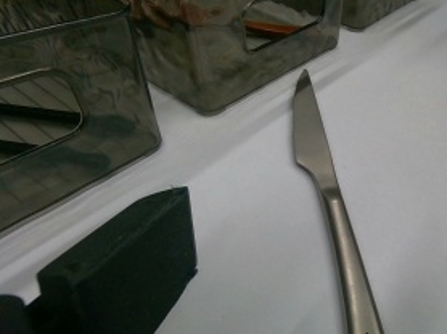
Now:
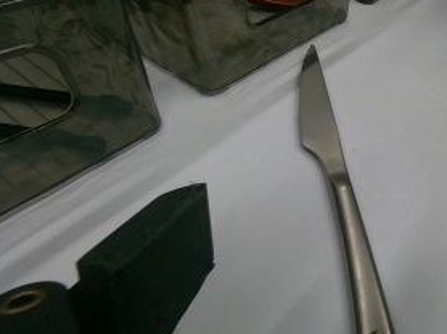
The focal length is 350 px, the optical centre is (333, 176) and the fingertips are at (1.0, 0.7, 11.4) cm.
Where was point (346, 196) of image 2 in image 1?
[338, 208]
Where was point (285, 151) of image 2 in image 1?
[279, 168]
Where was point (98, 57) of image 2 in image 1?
[104, 80]
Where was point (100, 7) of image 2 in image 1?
[110, 35]
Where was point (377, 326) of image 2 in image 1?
[367, 329]
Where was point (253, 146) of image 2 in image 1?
[249, 163]
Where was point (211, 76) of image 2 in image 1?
[209, 98]
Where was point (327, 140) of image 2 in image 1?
[319, 157]
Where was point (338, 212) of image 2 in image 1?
[330, 224]
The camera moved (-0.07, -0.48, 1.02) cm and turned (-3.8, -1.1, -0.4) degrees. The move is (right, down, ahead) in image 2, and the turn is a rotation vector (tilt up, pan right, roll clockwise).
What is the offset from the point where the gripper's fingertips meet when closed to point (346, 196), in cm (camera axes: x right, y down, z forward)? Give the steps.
In image 1: (338, 208)
Lens distortion: small
Corrected for the turn = (338, 208) rotated by (3.8, 1.1, 0.4) degrees = (345, 185)
Disparity in y = 185 − 196 = -11 px
Pixels from centre = 185 − 176 = 9 px
Depth = (focal length × move down − pixels from centre × move ahead) / disparity = (350 × (-0.48) − 9 × 1.02) / (-11) = (-168 − 9.18) / (-11) = -177.18 / (-11) = 16.1 cm
Right of the camera = (x − centre x) × depth / focal length = (346 − 333) × 16.1 / 350 = 0.6 cm
Down from the camera = (y − centre y) × depth / focal length = (196 − 176) × 16.1 / 350 = 0.9 cm
Offset = (right, down, depth) − fingertips = (0.6, 0.9, 16.1) − (1.0, 0.7, 11.4) = (-0.4, 0.2, 4.7) cm
Would closing now pinch that exact spot? no
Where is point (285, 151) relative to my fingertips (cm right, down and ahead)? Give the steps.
In image 1: (279, 168)
Lens distortion: small
Corrected for the turn = (279, 168) rotated by (3.8, 1.1, 0.4) degrees = (286, 144)
Disparity in y = 144 − 151 = -7 px, too small to triangulate
Estimated depth ≈ 18.9 cm
Right of the camera = (x − centre x) × depth / focal length = (285 − 333) × 18.9 / 350 = -2.6 cm
Down from the camera = (y − centre y) × depth / focal length = (151 − 176) × 18.9 / 350 = -1.3 cm
Offset = (right, down, depth) − fingertips = (-2.6, -1.3, 18.9) − (1.0, 0.7, 11.4) = (-3.6, -2.0, 7.5) cm
Would closing now pinch that exact spot? no
